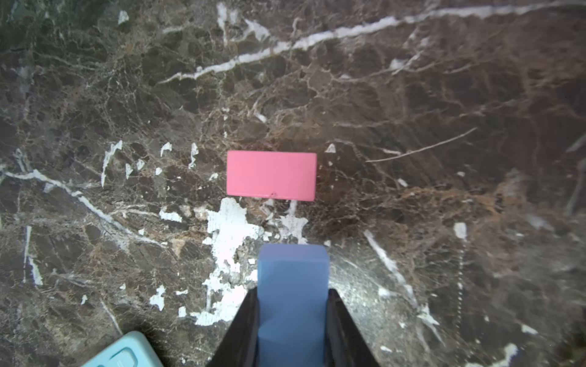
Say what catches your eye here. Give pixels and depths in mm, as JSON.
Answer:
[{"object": "light blue block", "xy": [291, 267], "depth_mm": 80}, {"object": "lone pink block", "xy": [272, 176], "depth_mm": 134}]

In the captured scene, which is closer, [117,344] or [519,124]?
[519,124]

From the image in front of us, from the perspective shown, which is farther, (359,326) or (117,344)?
(117,344)

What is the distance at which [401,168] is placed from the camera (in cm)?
13.5

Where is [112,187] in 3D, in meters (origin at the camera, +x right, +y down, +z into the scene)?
(-0.153, 0.003, 0.176)

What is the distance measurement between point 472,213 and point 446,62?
89 mm

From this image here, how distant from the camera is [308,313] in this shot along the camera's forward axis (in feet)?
0.265

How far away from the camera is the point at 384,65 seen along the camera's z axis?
0.132 meters

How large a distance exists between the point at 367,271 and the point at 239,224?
3.85 inches

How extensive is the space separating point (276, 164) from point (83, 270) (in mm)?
208

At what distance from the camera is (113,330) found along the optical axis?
0.187 metres

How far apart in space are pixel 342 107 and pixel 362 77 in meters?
0.022

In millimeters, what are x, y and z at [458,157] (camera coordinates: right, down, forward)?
(105, -15, 128)

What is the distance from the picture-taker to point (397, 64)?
5.14 inches

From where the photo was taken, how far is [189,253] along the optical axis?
0.167m

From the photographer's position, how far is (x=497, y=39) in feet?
0.395

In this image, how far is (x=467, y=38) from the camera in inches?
4.84

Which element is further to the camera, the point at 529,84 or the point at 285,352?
the point at 529,84
